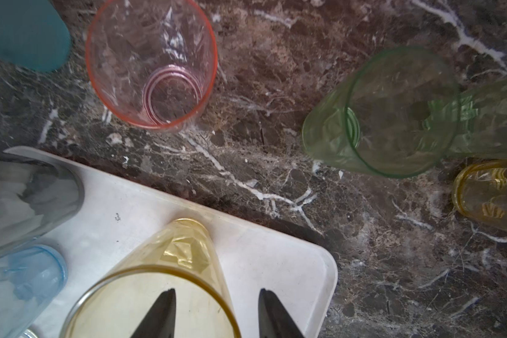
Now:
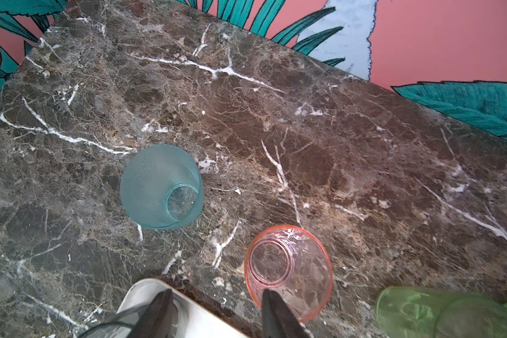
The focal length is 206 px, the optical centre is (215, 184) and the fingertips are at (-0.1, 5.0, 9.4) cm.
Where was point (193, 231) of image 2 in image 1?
[67, 80]
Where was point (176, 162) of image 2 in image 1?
out of view
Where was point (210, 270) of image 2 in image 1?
[102, 127]
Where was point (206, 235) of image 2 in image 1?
[86, 83]
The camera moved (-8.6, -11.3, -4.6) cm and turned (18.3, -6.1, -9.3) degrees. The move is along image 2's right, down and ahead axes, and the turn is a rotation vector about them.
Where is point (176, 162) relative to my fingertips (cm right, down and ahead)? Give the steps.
Same point in image 1: out of view, so can't triangulate
Depth: about 20.6 cm
Right of the camera = (x - centre x) * depth / focal length = (176 - 215) * 20.6 / 206 = -3.9 cm
Down from the camera = (y - centre y) * depth / focal length = (162 - 184) * 20.6 / 206 = -2.2 cm
Offset = (right, down, depth) - fingertips = (-3.9, -2.2, 20.6) - (-0.1, 5.0, 9.4) = (-3.8, -7.2, 11.2) cm
Would closing now pinch that exact spot? no
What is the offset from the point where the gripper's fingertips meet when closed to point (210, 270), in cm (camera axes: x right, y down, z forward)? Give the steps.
Same point in image 1: (102, 127)
Lens distortion: small, but non-square pixels can throw off triangulation
Depth: about 28.8 cm
Right of the camera: about -0.7 cm
Down from the camera: about 11.3 cm
Offset = (right, down, depth) - fingertips = (-0.7, 11.3, 28.8) - (-0.1, 5.0, 9.4) = (-0.6, 6.3, 19.4) cm
Would closing now pinch that exact spot? no
